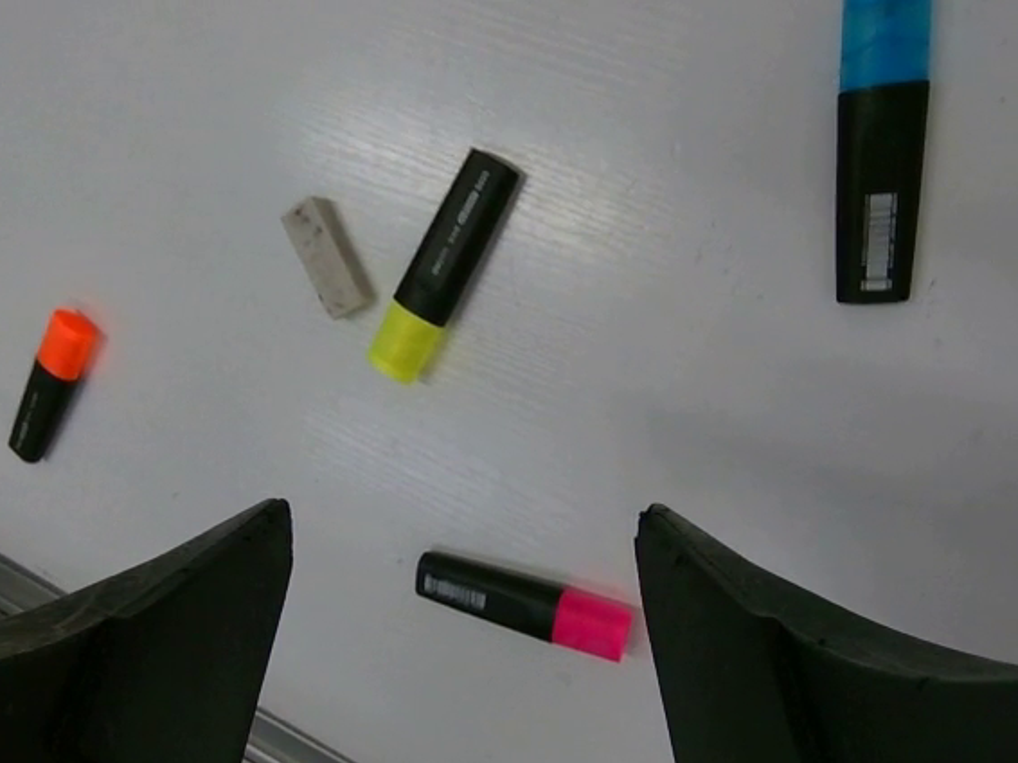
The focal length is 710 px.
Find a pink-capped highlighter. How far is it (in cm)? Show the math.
Pixel: (574, 619)
Endpoints: (418, 572), (626, 634)
Size in pixels = √((626 − 418)² + (634 − 572)²) = 217 px
Real size ≈ 10.3 cm
Depth = focal length × real size / size in pixels = 710 × 10.3 / 217 = 33.7 cm
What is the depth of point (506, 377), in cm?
31.8
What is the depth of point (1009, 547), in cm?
26.3
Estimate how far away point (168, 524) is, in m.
0.41
